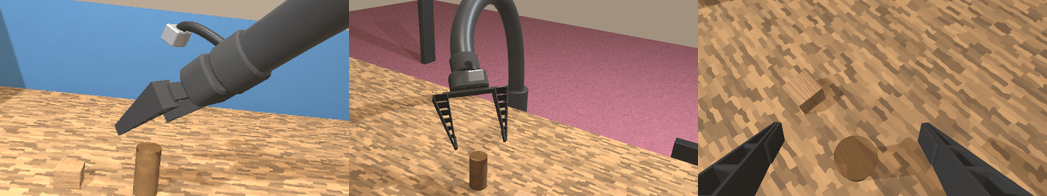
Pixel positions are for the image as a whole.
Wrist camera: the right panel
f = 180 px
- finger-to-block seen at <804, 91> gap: 137 mm
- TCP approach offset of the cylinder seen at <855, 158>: 12 mm
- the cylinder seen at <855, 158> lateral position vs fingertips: right by 5 mm
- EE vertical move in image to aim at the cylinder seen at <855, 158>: down
